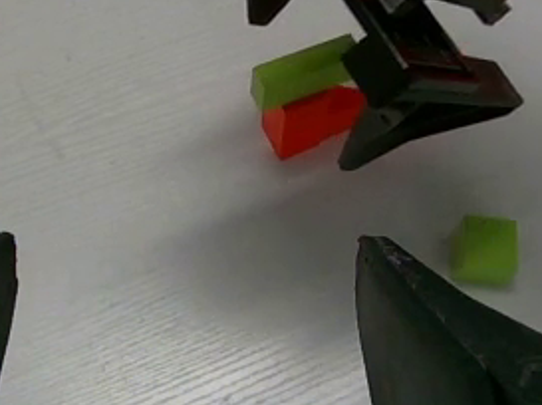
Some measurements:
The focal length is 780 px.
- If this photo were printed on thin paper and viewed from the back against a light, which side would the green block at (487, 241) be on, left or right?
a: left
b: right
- a
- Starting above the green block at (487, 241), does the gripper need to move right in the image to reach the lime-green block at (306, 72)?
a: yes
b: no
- b
